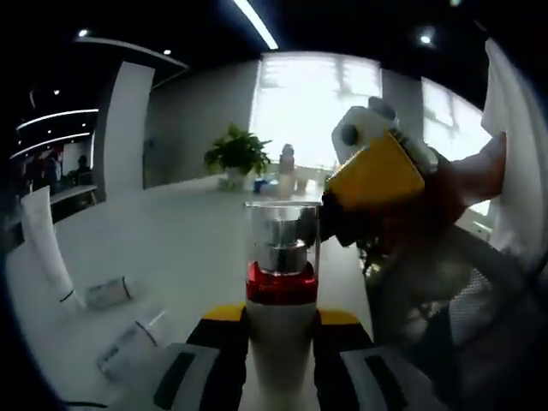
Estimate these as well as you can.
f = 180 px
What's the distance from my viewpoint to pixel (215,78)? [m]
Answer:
1.98m
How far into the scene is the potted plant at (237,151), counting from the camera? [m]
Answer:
0.91m
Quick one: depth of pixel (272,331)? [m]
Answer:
0.08m
